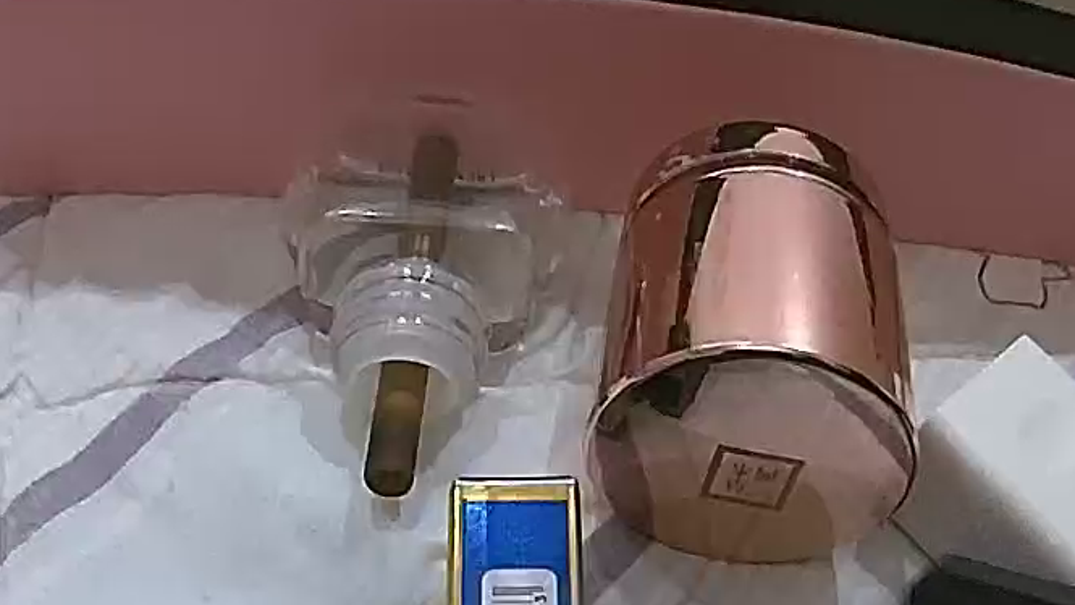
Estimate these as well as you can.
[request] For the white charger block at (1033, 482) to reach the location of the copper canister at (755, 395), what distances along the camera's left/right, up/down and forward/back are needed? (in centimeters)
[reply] left: 4.8; up: 1.2; back: 1.3
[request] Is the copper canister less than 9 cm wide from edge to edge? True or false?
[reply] True.
